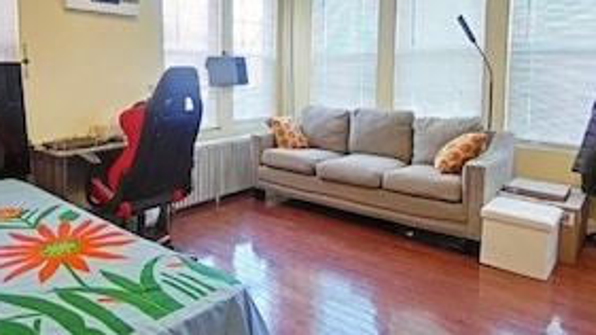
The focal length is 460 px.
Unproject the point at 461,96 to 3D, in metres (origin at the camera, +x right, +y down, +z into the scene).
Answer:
(1.39, -0.68, 4.35)

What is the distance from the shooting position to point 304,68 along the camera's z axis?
5.20m

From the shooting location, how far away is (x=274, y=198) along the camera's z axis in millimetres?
4643

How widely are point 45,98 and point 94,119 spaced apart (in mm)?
444

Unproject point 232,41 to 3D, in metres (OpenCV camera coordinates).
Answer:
(-0.72, -1.32, 4.57)

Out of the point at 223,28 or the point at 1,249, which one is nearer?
the point at 1,249

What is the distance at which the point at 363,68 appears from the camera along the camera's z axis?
4.80 metres

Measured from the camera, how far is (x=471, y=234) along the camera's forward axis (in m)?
3.48

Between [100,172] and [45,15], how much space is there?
1.20 m

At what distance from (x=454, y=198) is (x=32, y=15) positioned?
320cm

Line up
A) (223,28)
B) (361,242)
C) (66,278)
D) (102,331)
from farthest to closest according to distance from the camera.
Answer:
(223,28) → (361,242) → (66,278) → (102,331)

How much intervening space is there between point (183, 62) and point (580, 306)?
327cm

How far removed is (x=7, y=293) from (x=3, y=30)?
214 centimetres

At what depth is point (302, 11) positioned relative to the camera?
5.05 m

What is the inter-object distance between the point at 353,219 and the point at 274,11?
246 centimetres

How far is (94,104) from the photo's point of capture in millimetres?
3350

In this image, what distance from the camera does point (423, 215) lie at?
366 cm

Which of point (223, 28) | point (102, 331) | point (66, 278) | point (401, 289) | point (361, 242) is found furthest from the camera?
point (223, 28)

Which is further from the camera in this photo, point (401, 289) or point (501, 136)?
point (501, 136)

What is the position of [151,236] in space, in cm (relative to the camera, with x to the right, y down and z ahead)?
(-110, 48, 332)

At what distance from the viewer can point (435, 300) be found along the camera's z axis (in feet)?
9.33

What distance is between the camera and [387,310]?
8.83ft

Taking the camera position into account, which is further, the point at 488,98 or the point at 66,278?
the point at 488,98
